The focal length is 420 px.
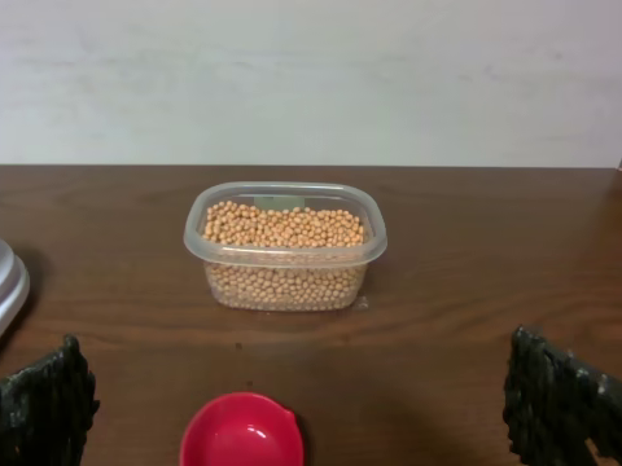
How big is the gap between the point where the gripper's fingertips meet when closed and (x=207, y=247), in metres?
0.222

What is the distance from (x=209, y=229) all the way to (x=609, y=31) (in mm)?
593

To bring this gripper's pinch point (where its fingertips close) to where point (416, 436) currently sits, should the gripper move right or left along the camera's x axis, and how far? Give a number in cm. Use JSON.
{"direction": "right", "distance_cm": 7.0}

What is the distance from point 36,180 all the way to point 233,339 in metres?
0.405

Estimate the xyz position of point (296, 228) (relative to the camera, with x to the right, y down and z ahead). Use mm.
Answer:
(-14, -4, 372)

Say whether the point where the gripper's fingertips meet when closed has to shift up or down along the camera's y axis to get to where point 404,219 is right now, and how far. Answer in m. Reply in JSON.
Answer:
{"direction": "up", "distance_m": 0.050}

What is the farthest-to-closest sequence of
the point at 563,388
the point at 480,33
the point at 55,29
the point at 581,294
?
1. the point at 480,33
2. the point at 55,29
3. the point at 581,294
4. the point at 563,388

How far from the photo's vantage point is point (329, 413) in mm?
272

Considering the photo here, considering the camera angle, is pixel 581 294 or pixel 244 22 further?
pixel 244 22

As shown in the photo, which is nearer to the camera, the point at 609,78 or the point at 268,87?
the point at 268,87

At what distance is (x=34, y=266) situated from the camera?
387 millimetres

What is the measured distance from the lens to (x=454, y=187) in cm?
58.3

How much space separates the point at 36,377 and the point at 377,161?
1.928 ft

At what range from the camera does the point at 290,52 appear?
0.537m

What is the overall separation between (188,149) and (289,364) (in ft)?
1.271

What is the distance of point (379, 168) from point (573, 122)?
294 mm

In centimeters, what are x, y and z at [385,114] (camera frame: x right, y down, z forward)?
(10.3, -16.6, 59.4)

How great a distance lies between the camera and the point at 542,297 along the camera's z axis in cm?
38.8

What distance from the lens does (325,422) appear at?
267 millimetres

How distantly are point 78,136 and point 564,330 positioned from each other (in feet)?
1.983

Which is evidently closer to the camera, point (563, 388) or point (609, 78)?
point (563, 388)

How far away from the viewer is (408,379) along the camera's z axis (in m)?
0.300

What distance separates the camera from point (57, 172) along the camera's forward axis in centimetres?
56.1

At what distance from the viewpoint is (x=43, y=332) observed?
1.043 ft

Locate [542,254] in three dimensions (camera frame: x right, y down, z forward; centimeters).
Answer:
(24.1, 2.2, 45.0)

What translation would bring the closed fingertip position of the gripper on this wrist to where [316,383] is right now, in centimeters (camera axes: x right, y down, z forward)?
(0.9, 7.0, 19.8)

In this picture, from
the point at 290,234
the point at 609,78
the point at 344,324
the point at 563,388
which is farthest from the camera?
the point at 609,78
